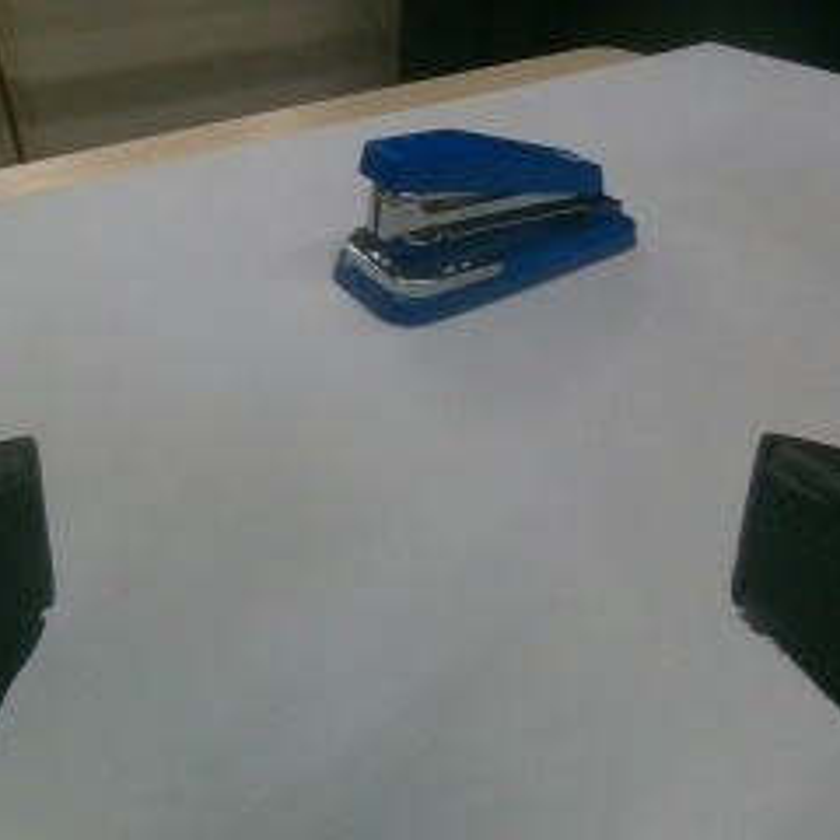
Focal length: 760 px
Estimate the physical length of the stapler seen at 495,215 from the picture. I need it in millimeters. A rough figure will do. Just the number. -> 112
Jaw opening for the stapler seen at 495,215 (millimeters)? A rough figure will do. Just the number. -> 67
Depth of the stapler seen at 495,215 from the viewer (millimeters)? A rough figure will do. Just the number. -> 306
